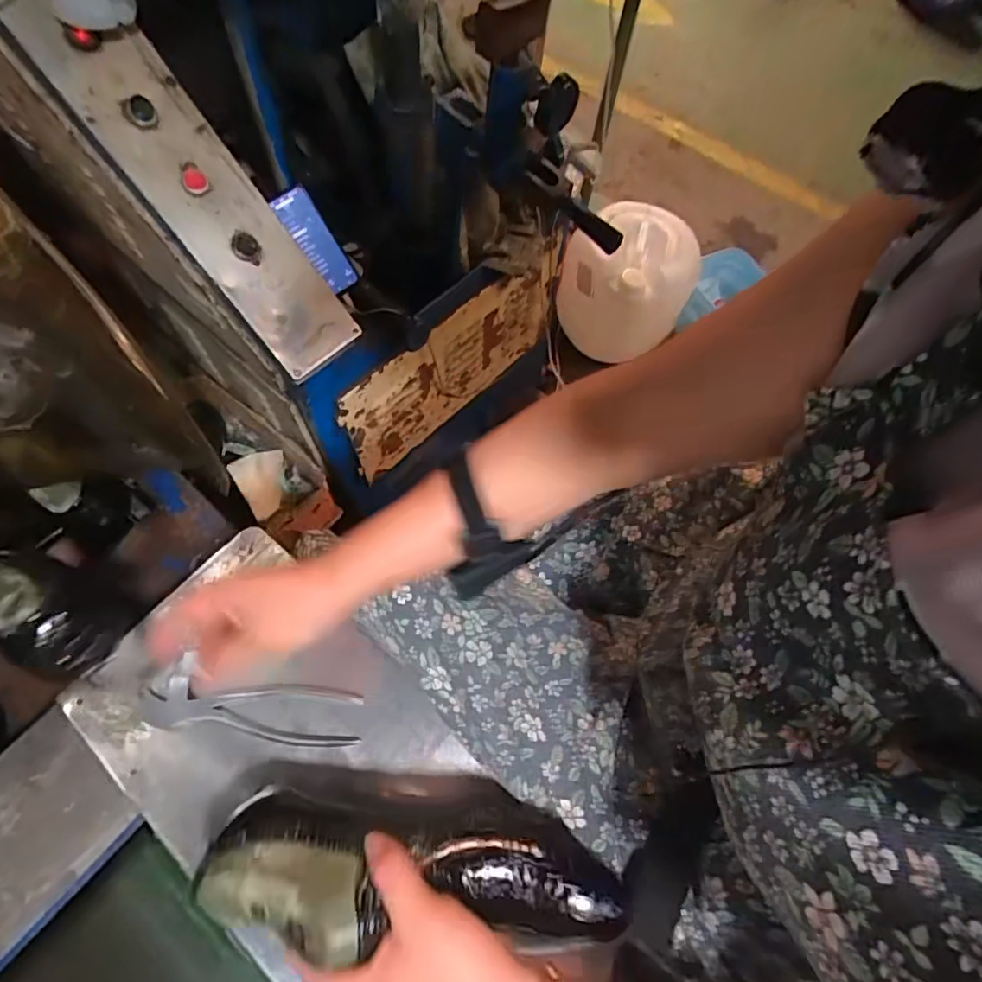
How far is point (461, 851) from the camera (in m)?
0.36
